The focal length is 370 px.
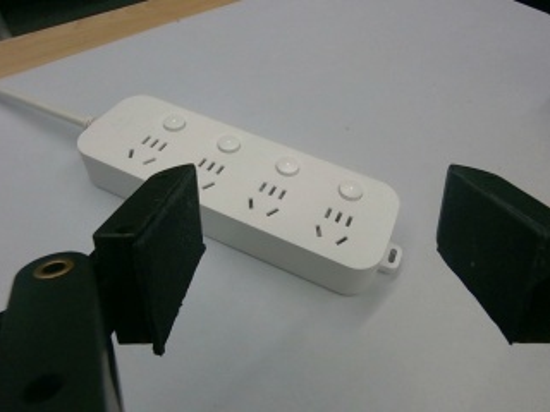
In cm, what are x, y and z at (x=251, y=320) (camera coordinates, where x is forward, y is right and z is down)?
(20.8, -1.3, 6.4)

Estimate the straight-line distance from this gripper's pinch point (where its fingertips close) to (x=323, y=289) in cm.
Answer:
12.0

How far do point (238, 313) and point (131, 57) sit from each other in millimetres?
280

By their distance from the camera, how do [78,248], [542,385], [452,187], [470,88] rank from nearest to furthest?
[452,187] < [542,385] < [78,248] < [470,88]

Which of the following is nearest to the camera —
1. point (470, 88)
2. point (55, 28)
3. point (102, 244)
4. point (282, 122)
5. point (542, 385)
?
point (102, 244)

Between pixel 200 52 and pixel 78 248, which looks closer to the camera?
pixel 78 248

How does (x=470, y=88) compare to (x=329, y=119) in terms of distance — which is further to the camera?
(x=470, y=88)

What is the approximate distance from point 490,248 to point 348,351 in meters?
0.132

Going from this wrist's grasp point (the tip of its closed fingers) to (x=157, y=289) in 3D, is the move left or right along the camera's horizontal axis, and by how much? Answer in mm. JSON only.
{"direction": "left", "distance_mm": 41}

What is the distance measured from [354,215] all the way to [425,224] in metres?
0.068

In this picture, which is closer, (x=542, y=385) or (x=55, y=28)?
(x=542, y=385)

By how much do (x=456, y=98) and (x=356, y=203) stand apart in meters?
0.201

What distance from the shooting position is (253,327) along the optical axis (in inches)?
8.11

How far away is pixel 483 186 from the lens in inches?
3.54

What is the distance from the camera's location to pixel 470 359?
196mm

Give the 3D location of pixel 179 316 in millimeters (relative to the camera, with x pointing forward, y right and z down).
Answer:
(209, -52, 61)

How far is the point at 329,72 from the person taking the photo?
0.362 metres

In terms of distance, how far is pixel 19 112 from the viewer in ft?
1.011

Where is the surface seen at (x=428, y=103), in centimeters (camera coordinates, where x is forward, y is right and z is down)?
(33.7, 14.2, -9.5)

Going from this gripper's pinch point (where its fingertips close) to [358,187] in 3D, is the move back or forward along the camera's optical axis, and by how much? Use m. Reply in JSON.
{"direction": "forward", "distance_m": 0.115}

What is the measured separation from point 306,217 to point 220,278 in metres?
0.063

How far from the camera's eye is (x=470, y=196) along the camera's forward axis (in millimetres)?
92

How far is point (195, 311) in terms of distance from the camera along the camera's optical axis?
0.211 meters

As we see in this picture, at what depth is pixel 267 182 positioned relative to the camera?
22.8cm

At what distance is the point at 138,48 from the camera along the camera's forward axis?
0.375m

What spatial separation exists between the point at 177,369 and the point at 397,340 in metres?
0.118

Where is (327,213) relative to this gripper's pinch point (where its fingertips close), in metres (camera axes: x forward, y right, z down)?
(0.105, 0.015, 0.002)
